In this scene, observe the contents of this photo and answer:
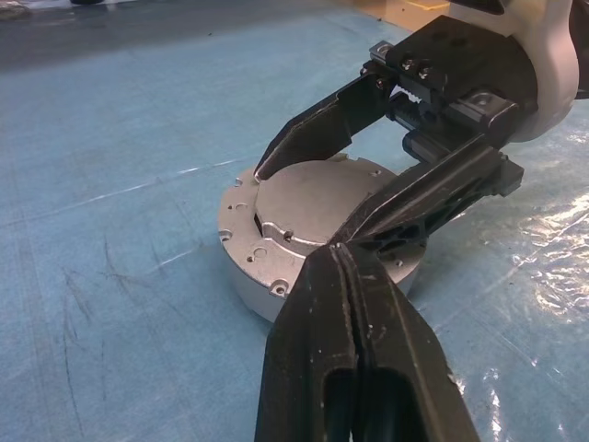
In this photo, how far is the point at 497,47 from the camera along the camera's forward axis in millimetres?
129

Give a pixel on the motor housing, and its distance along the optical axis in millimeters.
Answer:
[268,285], 130 millimeters

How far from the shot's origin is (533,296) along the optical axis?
18.3cm

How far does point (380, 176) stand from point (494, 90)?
54 mm

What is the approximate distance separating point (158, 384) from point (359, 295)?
0.351 ft

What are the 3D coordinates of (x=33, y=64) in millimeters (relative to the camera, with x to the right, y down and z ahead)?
(-273, -168, 375)

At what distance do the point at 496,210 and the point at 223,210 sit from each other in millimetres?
178

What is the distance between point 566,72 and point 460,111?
0.131 ft

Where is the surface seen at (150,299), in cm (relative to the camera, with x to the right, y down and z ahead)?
(-6.7, 3.6, 16.9)

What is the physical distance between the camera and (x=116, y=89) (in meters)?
0.336

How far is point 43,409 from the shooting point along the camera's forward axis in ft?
0.438

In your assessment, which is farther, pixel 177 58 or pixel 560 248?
pixel 177 58

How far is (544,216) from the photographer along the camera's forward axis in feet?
0.745

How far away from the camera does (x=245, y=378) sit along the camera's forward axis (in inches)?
5.68

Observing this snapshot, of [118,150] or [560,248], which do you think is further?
[118,150]

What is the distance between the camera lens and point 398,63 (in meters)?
0.143

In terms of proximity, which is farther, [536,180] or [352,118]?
[536,180]

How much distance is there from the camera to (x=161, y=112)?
304 mm
